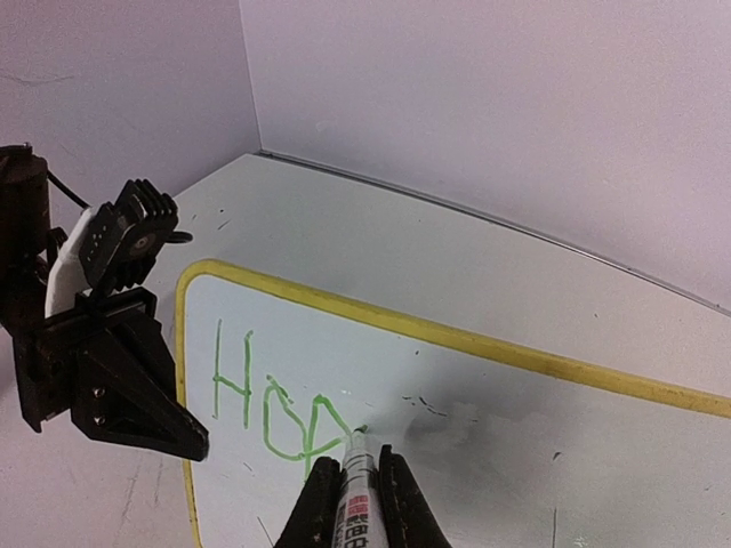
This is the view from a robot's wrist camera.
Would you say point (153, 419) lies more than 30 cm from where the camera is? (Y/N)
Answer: N.
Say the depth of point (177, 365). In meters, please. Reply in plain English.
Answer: Relative to the camera, point (177, 365) sits at a depth of 0.171 m.
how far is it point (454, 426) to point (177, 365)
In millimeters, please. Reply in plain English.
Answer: The 3D distance between point (454, 426) and point (177, 365) comes to 127 mm.
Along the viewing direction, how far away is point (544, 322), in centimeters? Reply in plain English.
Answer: The distance from the camera to point (544, 322) is 37.9 cm.
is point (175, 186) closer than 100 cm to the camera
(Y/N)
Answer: Y.
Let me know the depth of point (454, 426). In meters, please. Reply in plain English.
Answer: Relative to the camera, point (454, 426) sits at a depth of 0.124 m.
